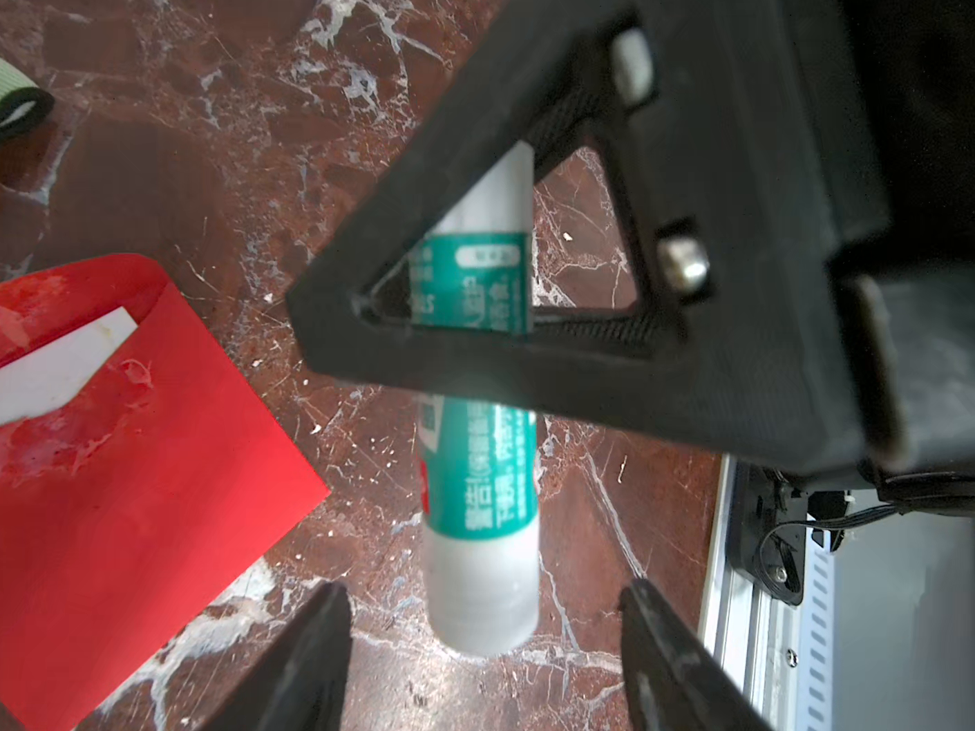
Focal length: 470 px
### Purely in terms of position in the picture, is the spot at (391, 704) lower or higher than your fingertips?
Lower

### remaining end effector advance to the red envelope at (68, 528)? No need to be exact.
5 cm

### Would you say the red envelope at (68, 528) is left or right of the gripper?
Left

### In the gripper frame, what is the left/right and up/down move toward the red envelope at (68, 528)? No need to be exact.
Left 15 cm and down 4 cm

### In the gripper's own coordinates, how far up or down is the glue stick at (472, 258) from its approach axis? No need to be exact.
Up 6 cm

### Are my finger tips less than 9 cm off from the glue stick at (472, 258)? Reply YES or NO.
YES

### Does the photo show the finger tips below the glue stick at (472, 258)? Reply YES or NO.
YES

